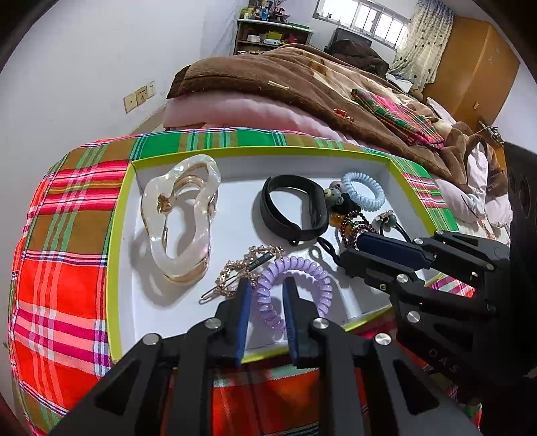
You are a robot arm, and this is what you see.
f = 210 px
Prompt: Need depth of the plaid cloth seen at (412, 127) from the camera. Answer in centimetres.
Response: 41.9 centimetres.

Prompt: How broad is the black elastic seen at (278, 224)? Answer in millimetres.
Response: 53 millimetres.

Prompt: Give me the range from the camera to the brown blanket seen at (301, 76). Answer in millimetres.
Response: 415 millimetres.

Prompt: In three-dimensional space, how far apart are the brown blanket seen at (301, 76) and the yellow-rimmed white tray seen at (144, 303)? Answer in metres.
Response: 0.563 metres.

